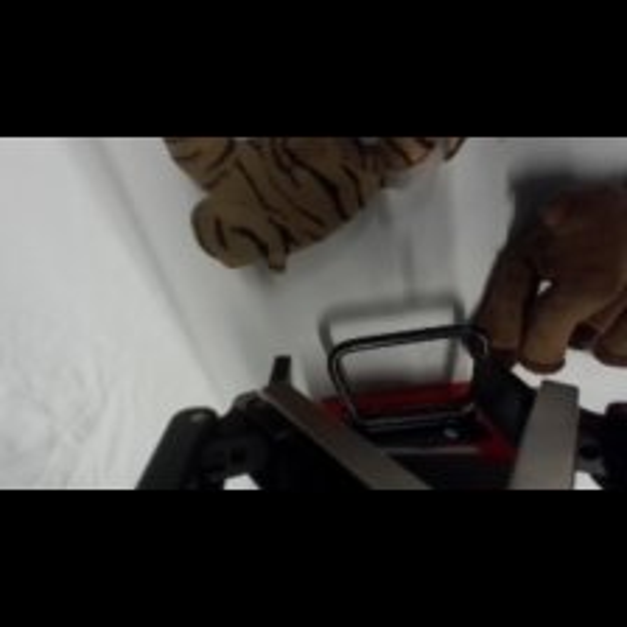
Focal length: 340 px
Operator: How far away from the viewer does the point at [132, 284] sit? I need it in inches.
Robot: Looks like 9.0 inches.
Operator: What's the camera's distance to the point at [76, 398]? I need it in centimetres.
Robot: Approximately 26.5 centimetres.
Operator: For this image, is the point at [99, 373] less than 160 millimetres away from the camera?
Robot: No.
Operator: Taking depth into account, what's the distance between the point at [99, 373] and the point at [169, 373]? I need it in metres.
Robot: Roughly 0.052 metres.
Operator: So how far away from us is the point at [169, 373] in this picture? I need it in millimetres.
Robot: Maybe 259 millimetres.
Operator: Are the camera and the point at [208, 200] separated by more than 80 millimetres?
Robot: Yes.
